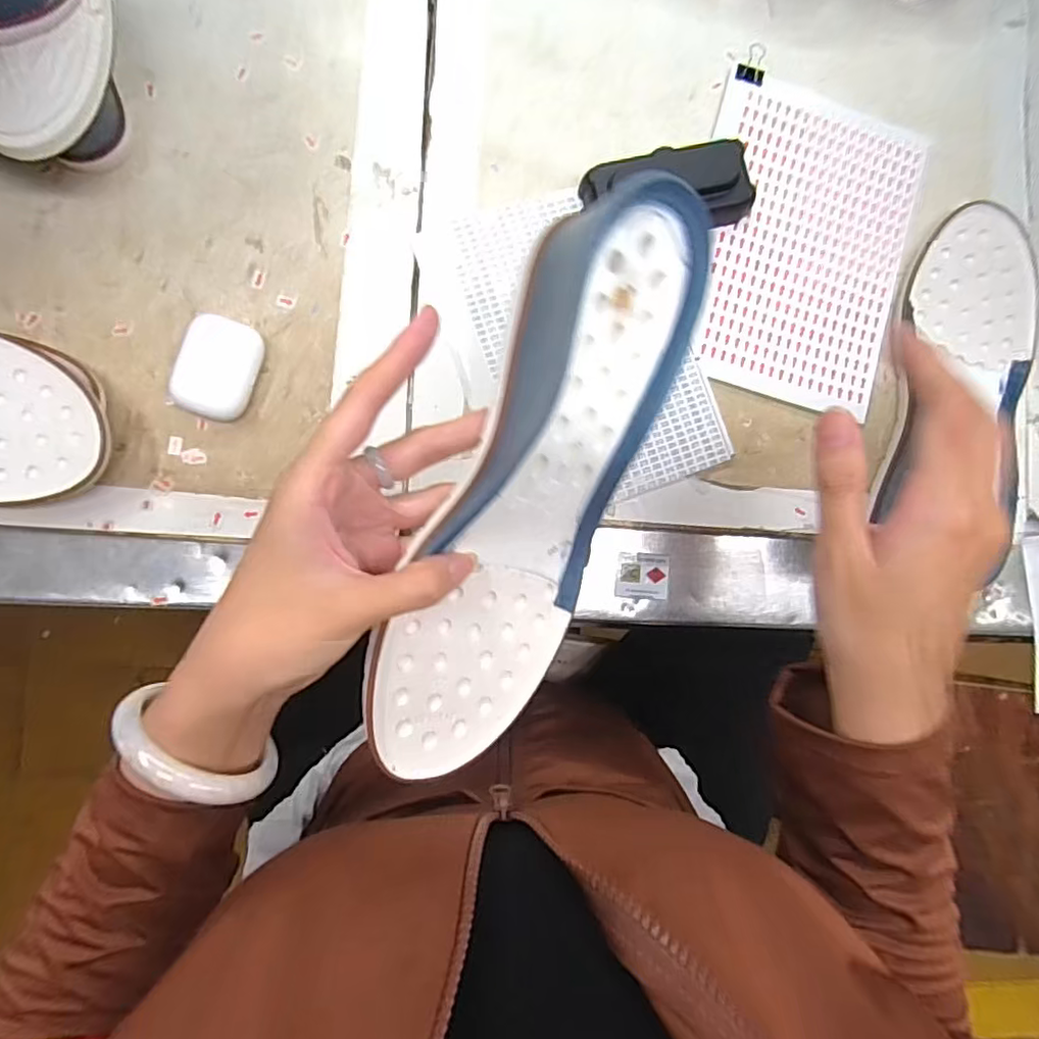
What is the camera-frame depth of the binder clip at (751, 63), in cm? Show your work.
Opposite edges: (756, 42), (756, 87)
Physical span parallel to the image plane ≈ 3.1 cm
Span in pixels = 87 - 42 = 45 px
Focal length ≈ 610 px
Depth = focal length × physical span / span in pixels = 610 × 3.1 / 45 = 42.0 cm
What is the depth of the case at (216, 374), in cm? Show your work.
Opposite edges: (233, 319), (200, 417)
Physical span parallel to the image plane ≈ 6.2 cm
Span in pixels = √((233 - 200)² + (417 - 319)²) = 103 px
Depth = focal length × physical span / span in pixels = 610 × 6.2 / 103 = 36.7 cm
